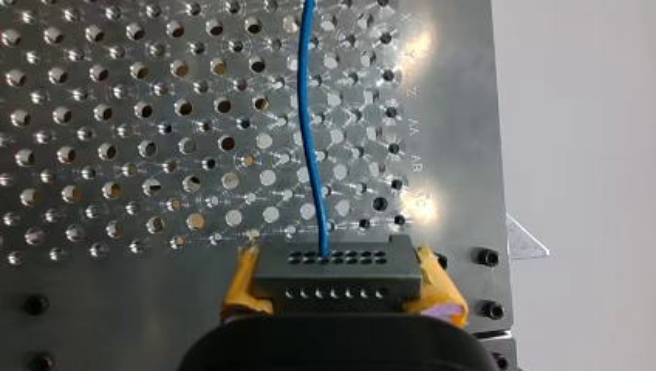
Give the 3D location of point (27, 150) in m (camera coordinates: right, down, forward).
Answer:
(-0.154, -0.024, 0.237)

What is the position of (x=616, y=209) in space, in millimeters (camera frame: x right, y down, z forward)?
(181, 7, 296)

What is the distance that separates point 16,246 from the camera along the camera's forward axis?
23.7cm

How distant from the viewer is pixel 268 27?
0.813 feet

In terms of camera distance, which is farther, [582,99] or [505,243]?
[582,99]

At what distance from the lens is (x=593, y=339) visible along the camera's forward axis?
296 millimetres

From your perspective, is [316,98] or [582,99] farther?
[582,99]

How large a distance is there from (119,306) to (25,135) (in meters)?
0.10

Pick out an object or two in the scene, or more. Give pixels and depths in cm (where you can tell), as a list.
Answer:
- bench (115, 308): 24.4 cm
- blue cable (308, 139)

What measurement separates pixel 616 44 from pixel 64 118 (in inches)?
12.86

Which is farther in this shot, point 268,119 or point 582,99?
point 582,99

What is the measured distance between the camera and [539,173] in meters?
0.29

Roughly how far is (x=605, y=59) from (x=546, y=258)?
13.1 cm

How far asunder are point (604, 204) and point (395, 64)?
6.37 inches

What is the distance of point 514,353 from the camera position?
269 millimetres

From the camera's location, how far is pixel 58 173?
23.9 centimetres

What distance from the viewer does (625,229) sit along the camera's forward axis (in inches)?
11.69

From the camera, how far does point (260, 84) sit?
248mm
